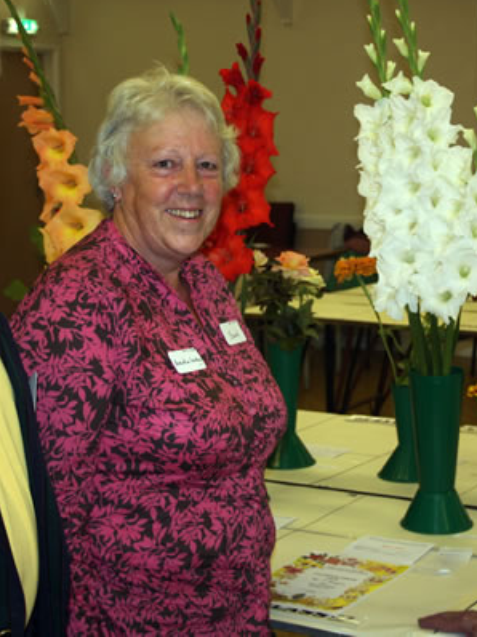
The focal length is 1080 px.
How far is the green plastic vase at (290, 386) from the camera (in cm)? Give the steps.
Opposite edges: (287, 343), (291, 470)
Actual span: about 35.6 cm
Span in pixels = sqrt((291 - 287)^2 + (470 - 343)^2) = 127 px
Distance from the camera = focal length * actual span / span in pixels = 1080 * 35.6 / 127 = 302.7 cm
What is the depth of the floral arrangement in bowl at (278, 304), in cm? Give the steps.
Opposite edges: (287, 250), (287, 347)
Actual span: about 27.8 cm
Span in pixels = 347 - 250 = 97 px
Distance from the camera = focal length * actual span / span in pixels = 1080 * 27.8 / 97 = 309.5 cm
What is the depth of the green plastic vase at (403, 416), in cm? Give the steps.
Opposite edges: (398, 383), (397, 483)
Actual span: about 26.6 cm
Span in pixels = sqrt((398 - 397)^2 + (483 - 383)^2) = 100 px
Distance from the camera = focal length * actual span / span in pixels = 1080 * 26.6 / 100 = 287.3 cm
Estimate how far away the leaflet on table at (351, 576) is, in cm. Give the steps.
Opposite edges: (272, 591), (432, 547)
Actual span: about 34.3 cm
Span in pixels = sqrt((432 - 272)^2 + (591 - 547)^2) = 166 px
Distance from the camera = focal length * actual span / span in pixels = 1080 * 34.3 / 166 = 223.2 cm
